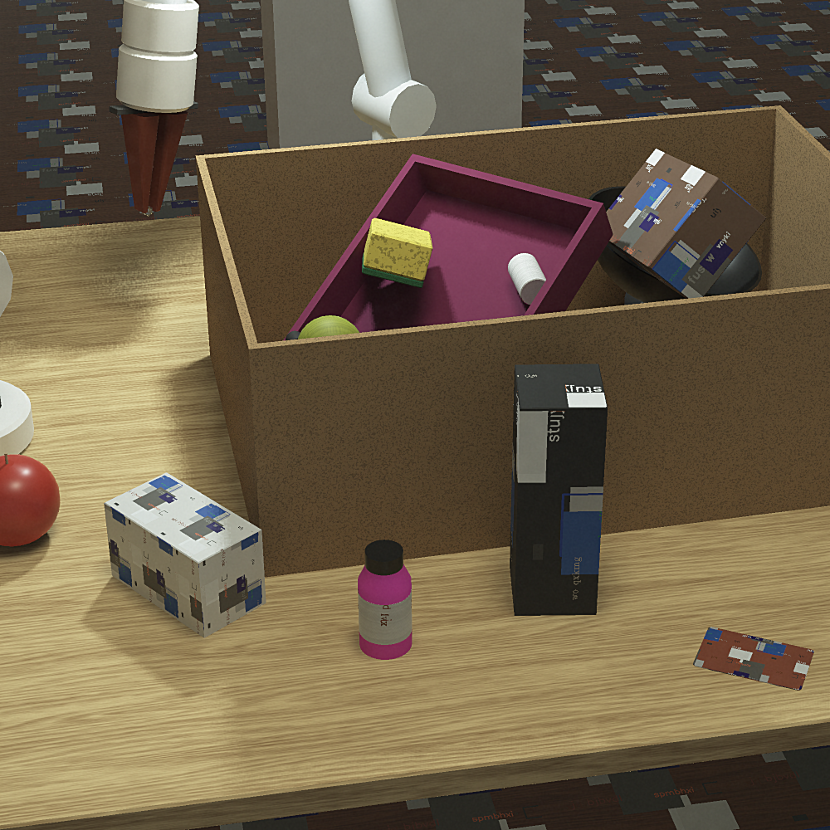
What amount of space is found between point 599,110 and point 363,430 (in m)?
3.239

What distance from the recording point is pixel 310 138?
162.65 inches

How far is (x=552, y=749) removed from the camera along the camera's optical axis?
1.360 m

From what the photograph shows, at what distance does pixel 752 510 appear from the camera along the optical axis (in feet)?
5.322

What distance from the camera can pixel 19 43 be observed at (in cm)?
506.2

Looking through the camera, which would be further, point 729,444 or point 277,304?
point 277,304

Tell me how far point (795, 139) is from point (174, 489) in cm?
73.5

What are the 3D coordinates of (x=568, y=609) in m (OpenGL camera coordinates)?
(0.126, -0.159, -1.497)

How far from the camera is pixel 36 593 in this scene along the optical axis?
153.2 centimetres

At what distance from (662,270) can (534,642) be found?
0.353 meters

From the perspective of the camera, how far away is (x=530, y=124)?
452.7 cm

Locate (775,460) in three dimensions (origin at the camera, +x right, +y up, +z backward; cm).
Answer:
(31.5, -3.9, -159.9)

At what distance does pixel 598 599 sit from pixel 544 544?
8.9 cm

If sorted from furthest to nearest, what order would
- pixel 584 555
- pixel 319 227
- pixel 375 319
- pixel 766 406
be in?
pixel 319 227, pixel 375 319, pixel 766 406, pixel 584 555

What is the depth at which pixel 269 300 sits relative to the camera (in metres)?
1.859

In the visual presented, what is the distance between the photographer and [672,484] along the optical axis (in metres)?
1.589

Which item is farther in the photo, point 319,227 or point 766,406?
point 319,227

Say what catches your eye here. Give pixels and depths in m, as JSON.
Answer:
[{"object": "card", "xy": [754, 658], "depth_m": 1.449}]
